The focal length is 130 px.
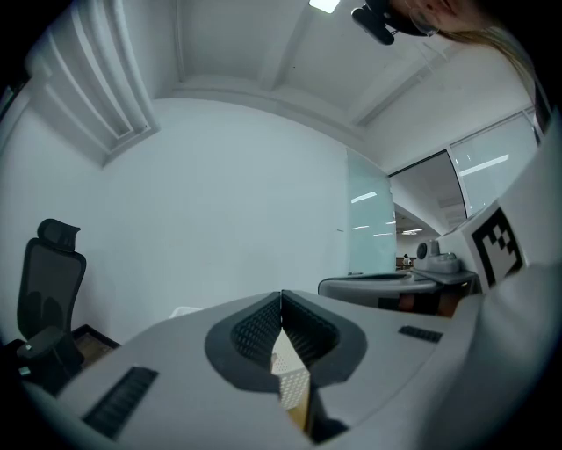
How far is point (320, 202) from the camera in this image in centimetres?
117.9

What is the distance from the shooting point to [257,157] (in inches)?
40.89

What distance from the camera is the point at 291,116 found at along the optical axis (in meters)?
1.483

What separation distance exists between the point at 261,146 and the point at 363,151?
6.582ft

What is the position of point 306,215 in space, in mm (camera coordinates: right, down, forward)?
(210, -73, 1107)

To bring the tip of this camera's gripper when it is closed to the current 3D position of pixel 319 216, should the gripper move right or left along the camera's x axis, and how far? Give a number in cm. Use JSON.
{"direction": "right", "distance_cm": 33.1}

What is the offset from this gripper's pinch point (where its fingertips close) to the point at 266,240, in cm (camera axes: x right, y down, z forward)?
(-11.6, 6.5, 85.5)

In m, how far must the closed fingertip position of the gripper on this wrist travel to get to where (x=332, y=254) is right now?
1.150

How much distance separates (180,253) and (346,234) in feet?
4.624

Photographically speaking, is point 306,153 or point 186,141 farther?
point 306,153

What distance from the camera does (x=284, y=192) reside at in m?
1.074

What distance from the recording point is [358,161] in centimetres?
143.9

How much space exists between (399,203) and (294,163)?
7.905ft

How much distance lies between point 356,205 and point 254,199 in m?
1.057

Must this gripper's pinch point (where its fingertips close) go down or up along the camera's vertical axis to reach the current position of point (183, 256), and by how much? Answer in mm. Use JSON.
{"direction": "down", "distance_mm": 160}

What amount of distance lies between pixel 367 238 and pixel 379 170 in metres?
1.114

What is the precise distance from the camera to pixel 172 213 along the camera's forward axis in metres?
0.768

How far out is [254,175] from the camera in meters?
1.005

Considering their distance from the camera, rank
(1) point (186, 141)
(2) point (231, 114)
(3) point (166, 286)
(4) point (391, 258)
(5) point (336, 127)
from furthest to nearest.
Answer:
(5) point (336, 127), (4) point (391, 258), (2) point (231, 114), (1) point (186, 141), (3) point (166, 286)

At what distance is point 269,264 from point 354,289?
899 mm

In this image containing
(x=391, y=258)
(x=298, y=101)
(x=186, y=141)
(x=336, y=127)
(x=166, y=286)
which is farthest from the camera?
(x=336, y=127)

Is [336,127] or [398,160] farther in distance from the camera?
[336,127]

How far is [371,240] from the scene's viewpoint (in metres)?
1.282

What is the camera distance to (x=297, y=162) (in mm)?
1165

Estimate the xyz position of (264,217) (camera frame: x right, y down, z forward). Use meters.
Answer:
(-0.123, -0.052, 0.986)

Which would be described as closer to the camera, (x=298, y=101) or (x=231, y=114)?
(x=231, y=114)

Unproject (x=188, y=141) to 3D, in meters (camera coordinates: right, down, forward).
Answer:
(-0.765, -0.681, 0.855)
